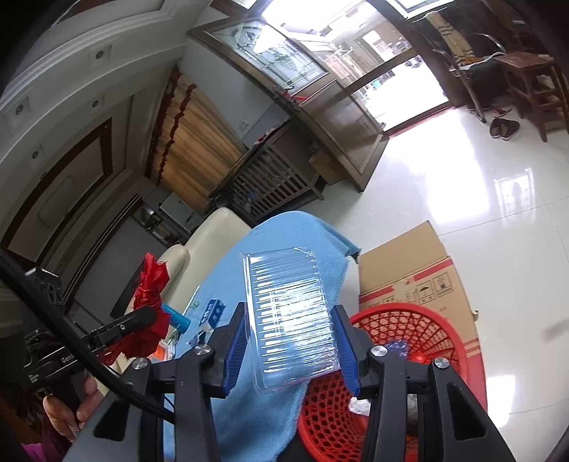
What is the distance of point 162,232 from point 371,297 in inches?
190.08

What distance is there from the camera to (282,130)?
208.5 centimetres

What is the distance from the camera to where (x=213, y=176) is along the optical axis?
3519 millimetres

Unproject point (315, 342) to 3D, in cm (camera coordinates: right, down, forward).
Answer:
(1.5, 5.0, 11.2)

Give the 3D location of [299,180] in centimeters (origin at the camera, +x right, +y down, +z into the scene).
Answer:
(12.6, -74.2, 221.1)

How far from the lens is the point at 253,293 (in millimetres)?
129

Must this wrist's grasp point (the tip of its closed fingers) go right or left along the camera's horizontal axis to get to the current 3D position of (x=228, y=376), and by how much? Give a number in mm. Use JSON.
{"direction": "left", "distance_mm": 25}

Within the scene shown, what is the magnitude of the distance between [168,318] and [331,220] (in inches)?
67.95

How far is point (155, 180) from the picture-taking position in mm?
4145

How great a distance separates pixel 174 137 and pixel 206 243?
3.043 m

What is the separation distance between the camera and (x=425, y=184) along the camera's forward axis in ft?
3.903

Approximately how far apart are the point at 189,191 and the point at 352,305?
4.449 meters

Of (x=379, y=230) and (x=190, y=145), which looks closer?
(x=379, y=230)

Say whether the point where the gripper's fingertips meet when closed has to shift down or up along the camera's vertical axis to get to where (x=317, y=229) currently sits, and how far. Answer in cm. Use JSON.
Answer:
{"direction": "up", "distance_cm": 8.4}

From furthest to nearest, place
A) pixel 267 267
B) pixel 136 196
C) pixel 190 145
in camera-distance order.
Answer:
1. pixel 136 196
2. pixel 190 145
3. pixel 267 267

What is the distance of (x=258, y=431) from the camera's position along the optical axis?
0.768 ft

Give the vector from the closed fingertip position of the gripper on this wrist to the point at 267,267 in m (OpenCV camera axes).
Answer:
(-0.014, -0.026, 0.007)

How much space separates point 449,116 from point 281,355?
2424 millimetres

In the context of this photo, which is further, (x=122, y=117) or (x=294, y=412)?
(x=122, y=117)

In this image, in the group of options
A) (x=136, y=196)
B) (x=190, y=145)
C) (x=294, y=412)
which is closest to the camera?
(x=294, y=412)

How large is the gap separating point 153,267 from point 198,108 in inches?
126.96

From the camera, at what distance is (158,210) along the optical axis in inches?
166.45

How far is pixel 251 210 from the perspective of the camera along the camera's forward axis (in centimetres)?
292.1

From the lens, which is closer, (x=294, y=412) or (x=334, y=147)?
(x=294, y=412)

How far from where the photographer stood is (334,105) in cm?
162.1

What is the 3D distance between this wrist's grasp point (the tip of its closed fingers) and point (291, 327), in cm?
1.5

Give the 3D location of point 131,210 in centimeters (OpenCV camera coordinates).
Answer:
(-342.8, -89.1, 384.9)
